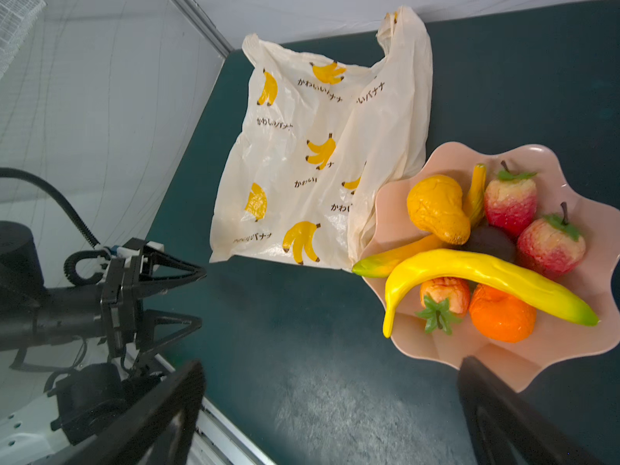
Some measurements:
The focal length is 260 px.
Question: Does the gap between the lens and pixel 398,75 exceed 7 inches?
Answer: Yes

Question: closest to cam between pixel 148,84 and pixel 355,158?
Answer: pixel 355,158

Question: Tell me how far into the scene pixel 606,295 sits, measured from the camera. Measure in inches. Roughly is fine. Just the number.
Answer: 9

Question: What's the camera depth reading for pixel 307,181 (inches)? Roughly is fine. Just the number.
Answer: 18

